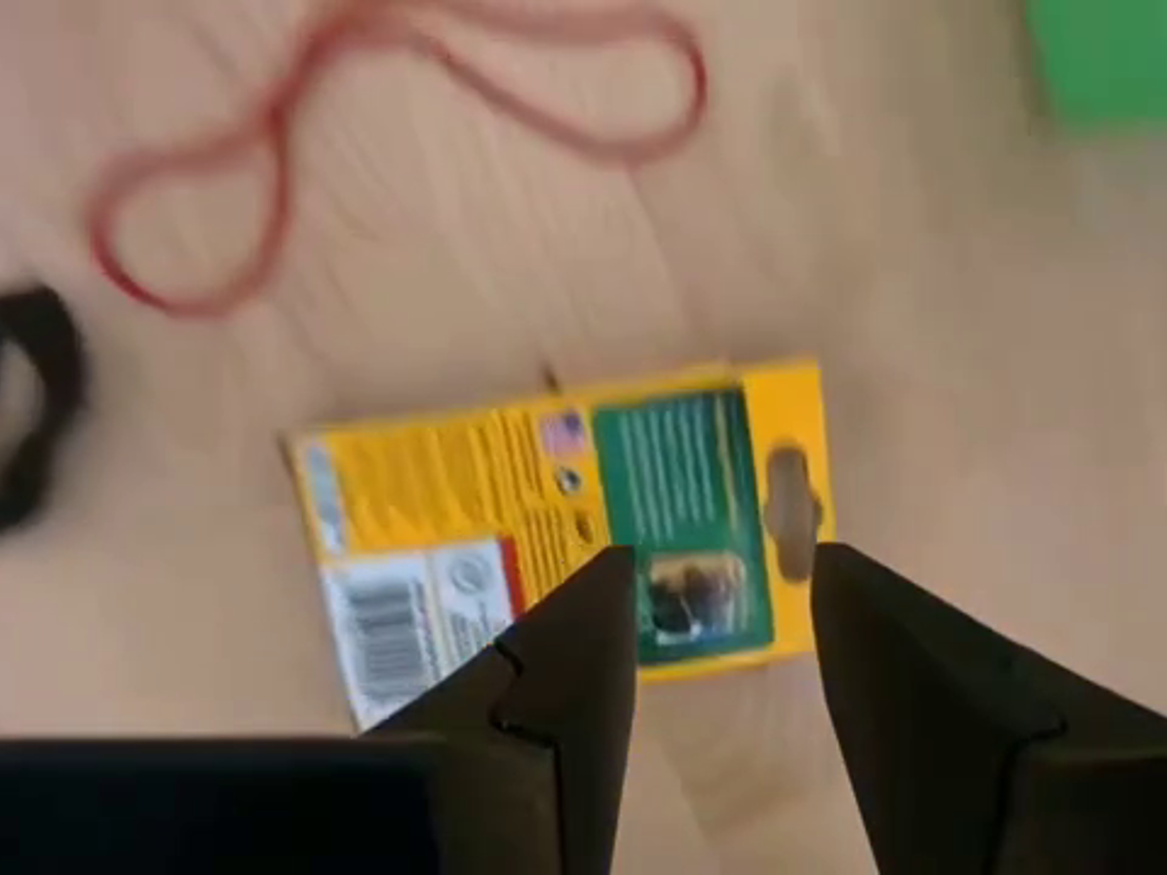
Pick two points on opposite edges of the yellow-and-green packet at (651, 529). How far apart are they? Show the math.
True size ≈ 11.9 cm
Endpoints: (325, 581), (831, 501)
Size in the image = √((831 - 325)² + (581 - 501)²) = 512 px
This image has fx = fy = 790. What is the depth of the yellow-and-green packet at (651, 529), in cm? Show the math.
Depth = focal length × true size / size in the image = 790 × 11.9 / 512 = 18.4 cm
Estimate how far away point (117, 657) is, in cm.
18.7
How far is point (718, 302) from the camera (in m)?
0.183
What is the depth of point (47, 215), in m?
0.168
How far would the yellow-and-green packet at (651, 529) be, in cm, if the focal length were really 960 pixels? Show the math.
Depth = focal length × true size / size in the image = 960 × 11.9 / 512 = 22.3 cm
